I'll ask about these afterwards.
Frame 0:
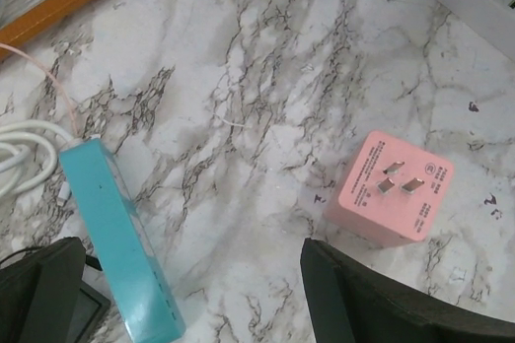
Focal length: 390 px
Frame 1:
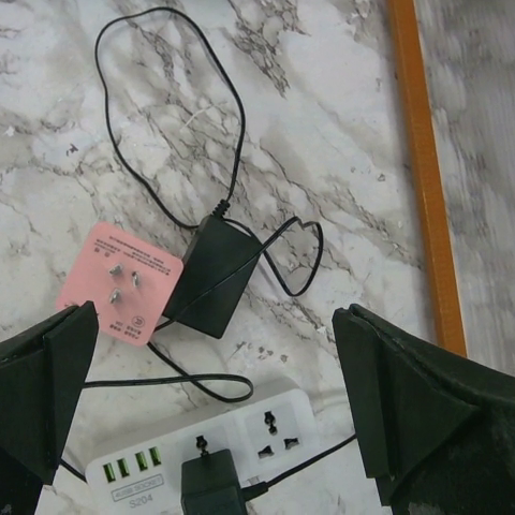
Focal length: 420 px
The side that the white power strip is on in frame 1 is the left.
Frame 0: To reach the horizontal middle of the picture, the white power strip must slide left.
